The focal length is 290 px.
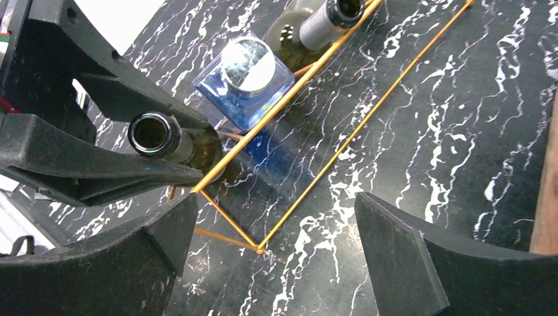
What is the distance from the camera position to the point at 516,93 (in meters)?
0.379

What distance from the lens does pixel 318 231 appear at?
1.250ft

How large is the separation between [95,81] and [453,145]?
1.309ft

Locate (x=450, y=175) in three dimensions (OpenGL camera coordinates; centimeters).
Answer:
(21.8, -1.9, -36.2)

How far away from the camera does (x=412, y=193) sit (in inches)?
14.41

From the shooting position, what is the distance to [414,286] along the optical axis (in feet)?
0.279

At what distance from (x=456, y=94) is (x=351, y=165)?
7.07 inches

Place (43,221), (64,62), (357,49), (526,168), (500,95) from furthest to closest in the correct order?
(43,221)
(357,49)
(500,95)
(526,168)
(64,62)

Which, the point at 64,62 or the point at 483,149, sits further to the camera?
the point at 483,149

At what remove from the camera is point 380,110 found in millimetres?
425

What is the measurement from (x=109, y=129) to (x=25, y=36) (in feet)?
1.639

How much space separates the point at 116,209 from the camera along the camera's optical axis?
19.32 inches

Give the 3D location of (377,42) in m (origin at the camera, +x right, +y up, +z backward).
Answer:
(0.164, 0.198, -0.474)

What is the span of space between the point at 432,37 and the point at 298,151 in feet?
0.923

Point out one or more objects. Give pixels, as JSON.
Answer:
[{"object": "thin gold wire rack", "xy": [360, 126]}]

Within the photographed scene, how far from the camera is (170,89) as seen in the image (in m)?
0.570

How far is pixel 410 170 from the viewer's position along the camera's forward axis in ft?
1.240

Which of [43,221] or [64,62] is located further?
[43,221]
